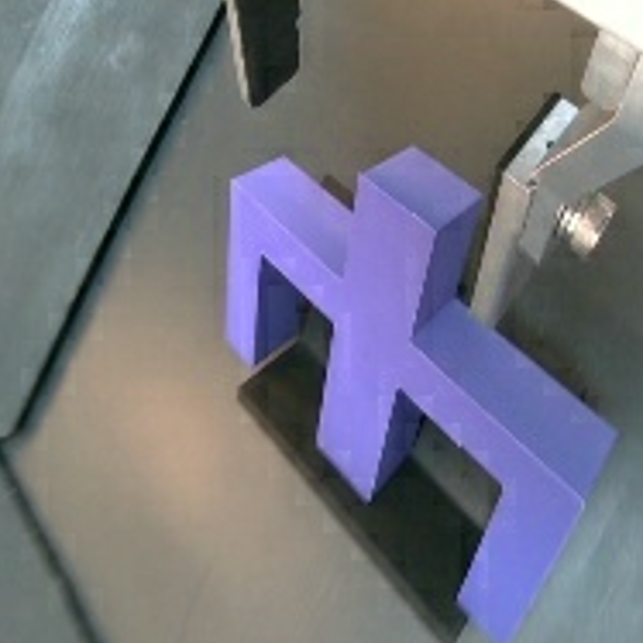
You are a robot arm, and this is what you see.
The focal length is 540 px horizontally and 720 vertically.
**Question:** Distance, the surface at column 486, row 132 to the surface at column 142, row 104? Tell me briefly.
**Answer:** Close to 20.7 centimeters.

**Question:** Under 10 centimeters from the camera, the surface at column 101, row 1?
**Answer:** no

**Question:** does the camera sit more than 20 centimeters from the surface at column 232, row 280
**Answer:** yes

